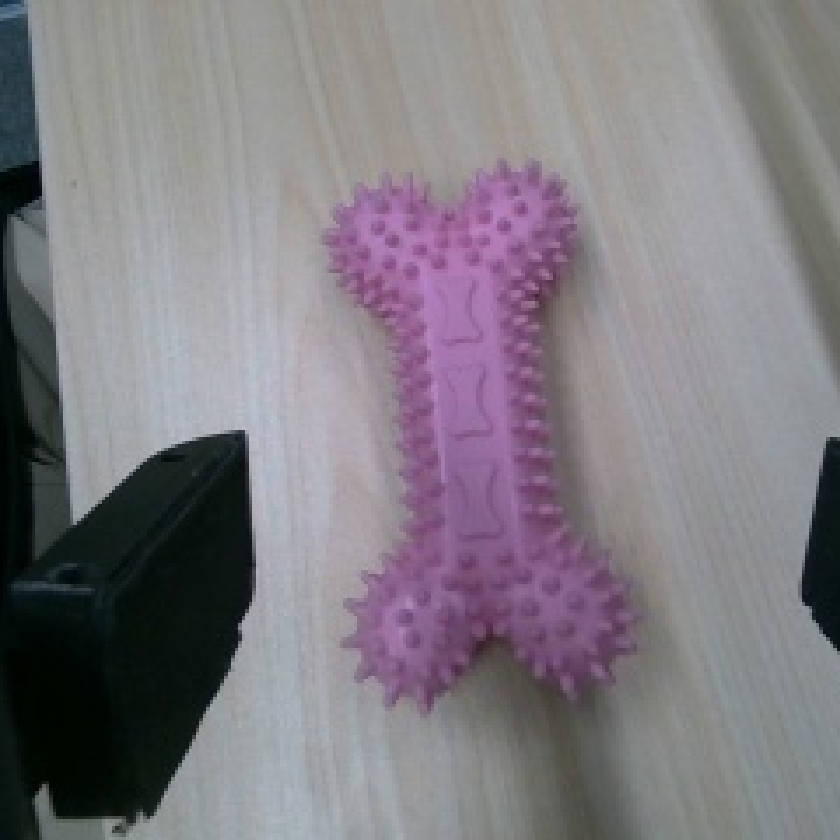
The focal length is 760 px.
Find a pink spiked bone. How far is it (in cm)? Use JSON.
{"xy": [495, 572], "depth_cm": 14.8}
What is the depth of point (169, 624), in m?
0.073
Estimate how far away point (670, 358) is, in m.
0.185
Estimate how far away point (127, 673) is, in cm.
6.6
